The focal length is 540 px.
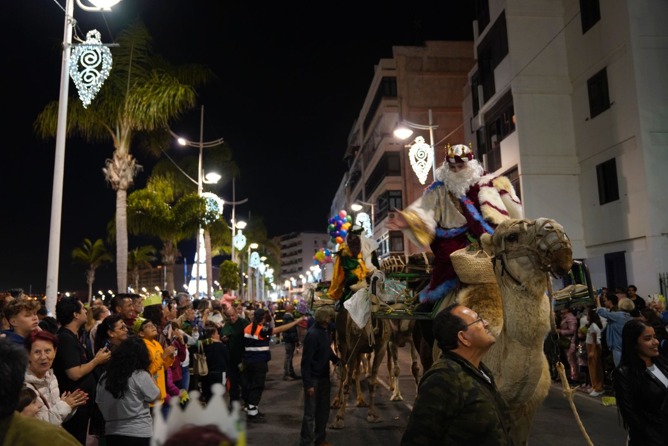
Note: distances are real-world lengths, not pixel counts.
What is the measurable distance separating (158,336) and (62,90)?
23.6 feet

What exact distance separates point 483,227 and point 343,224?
11.5 meters

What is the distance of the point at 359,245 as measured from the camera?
9930mm

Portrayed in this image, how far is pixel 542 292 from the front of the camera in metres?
4.32

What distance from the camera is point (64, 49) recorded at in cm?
1184

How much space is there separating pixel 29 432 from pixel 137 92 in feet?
63.3

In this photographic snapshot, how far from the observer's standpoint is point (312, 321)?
10398mm

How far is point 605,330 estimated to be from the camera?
11070 millimetres

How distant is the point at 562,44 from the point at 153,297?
2117cm

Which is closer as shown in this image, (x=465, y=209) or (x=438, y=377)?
(x=438, y=377)

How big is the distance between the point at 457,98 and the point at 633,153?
1094 inches

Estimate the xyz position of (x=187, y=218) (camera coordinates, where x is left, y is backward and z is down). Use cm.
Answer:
(770, -2833, -23)

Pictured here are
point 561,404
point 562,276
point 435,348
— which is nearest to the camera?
point 562,276

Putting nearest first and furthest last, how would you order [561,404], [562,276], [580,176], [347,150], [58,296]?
[562,276] < [561,404] < [58,296] < [580,176] < [347,150]

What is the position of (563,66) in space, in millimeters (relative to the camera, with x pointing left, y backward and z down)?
(-9769, -23000, -6656)

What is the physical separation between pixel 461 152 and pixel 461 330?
376cm

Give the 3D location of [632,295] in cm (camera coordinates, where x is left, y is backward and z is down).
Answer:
(-766, -1388, 186)

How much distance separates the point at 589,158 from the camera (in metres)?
21.7

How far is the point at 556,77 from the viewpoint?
22.9 m

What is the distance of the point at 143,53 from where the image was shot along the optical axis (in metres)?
20.9

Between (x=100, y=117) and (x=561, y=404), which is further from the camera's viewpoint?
(x=100, y=117)

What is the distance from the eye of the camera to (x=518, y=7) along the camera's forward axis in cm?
2342

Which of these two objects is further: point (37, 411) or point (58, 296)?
point (58, 296)
